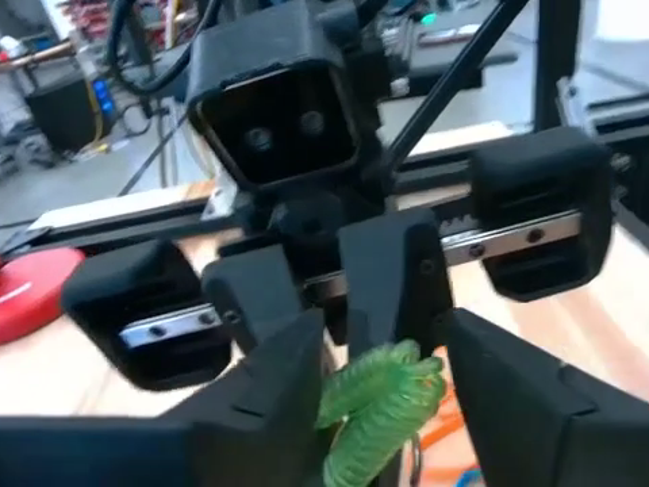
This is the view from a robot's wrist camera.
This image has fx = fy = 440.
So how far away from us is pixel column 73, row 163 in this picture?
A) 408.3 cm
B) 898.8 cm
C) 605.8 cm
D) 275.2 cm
A)
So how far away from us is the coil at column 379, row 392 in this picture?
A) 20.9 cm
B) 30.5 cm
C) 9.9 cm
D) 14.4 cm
C)
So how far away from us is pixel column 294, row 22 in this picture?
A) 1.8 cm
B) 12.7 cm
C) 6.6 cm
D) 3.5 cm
B)
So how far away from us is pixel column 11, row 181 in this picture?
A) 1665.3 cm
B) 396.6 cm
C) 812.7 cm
B)
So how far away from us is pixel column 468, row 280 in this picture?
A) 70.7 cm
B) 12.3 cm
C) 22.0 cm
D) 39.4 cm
D)
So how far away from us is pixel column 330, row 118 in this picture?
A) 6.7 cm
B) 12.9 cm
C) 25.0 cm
B)
